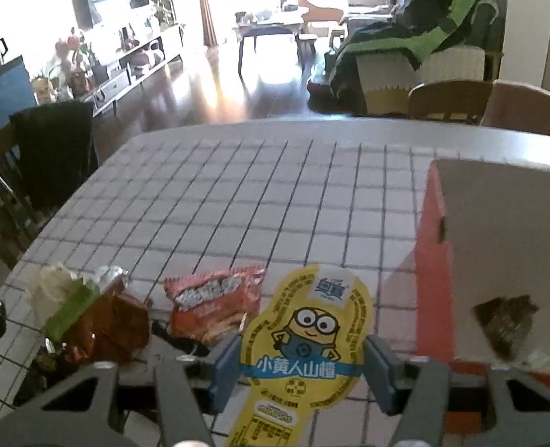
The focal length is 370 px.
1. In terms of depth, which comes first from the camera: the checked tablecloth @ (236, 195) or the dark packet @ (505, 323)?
The dark packet
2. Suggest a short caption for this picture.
Snack packets on a checked tabletop
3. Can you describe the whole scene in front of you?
You are looking across a table with a white checked surface, where several packets lie on the left and a yellow pack with a Minion on it is near your gripper. An open box with red sides stands on the right. Behind the table are chairs, a shiny floor and a low shelf with plants.
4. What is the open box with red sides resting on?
The checked tabletop
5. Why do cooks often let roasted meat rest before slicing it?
Resting helps the meat keep more of its juices when it is cut.
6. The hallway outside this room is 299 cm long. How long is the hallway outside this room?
299 cm
